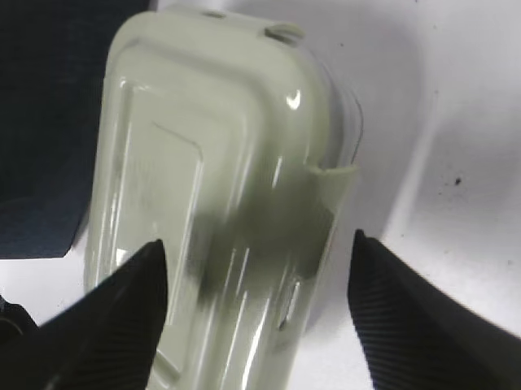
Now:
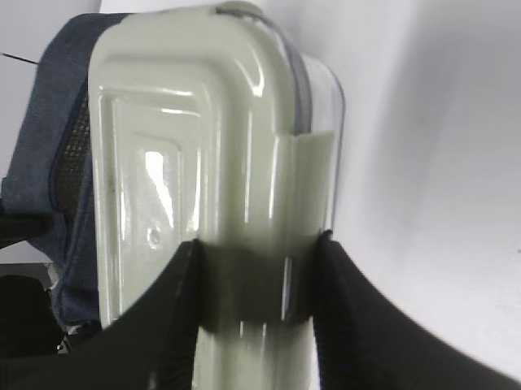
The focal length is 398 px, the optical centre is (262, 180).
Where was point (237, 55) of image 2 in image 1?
moved
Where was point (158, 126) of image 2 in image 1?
moved
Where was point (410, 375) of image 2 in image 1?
on the gripper
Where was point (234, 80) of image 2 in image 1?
moved
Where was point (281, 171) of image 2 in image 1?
moved
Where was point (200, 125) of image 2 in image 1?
moved
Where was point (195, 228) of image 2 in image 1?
moved
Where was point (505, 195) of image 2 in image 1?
[452, 95]
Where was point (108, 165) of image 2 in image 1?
moved
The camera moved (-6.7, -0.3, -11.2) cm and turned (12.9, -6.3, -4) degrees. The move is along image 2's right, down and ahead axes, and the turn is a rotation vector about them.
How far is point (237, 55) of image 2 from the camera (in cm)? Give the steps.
Match in image 1: it moved, so can't triangulate
Estimated depth ≈ 10.1 cm
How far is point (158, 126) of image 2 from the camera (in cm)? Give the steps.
Match in image 1: it moved, so can't triangulate
Estimated depth ≈ 12.6 cm
